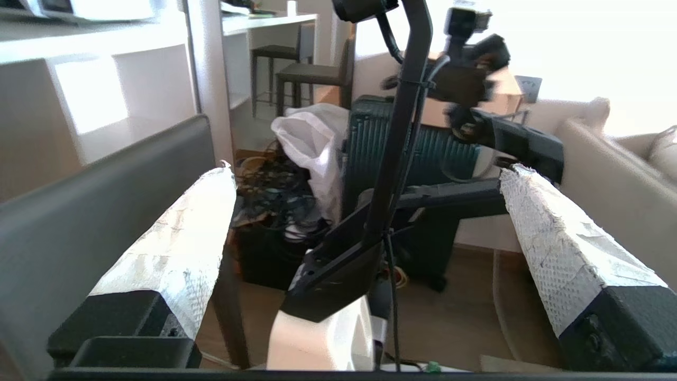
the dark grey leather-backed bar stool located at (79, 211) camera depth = 14 in
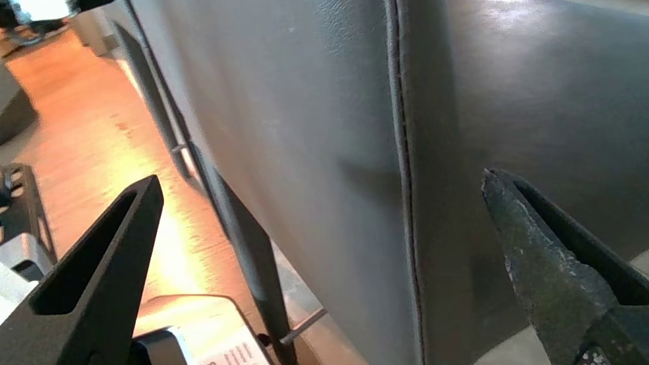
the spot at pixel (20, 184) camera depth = 23 in
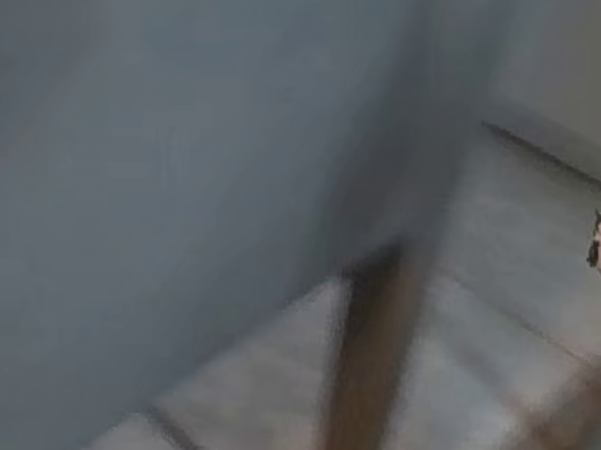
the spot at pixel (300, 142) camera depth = 13 in
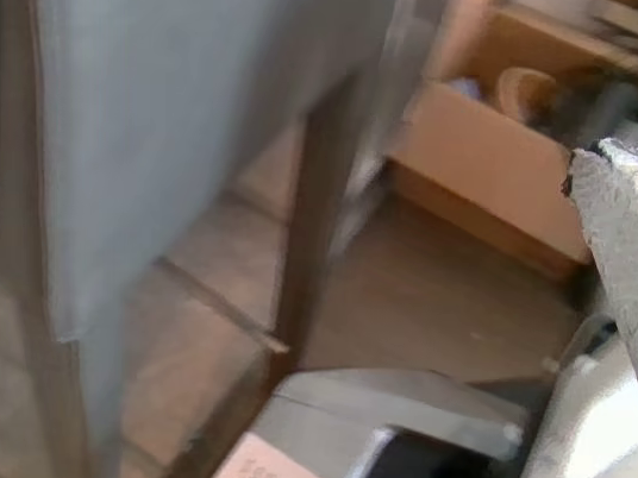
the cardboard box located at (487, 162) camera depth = 42 in
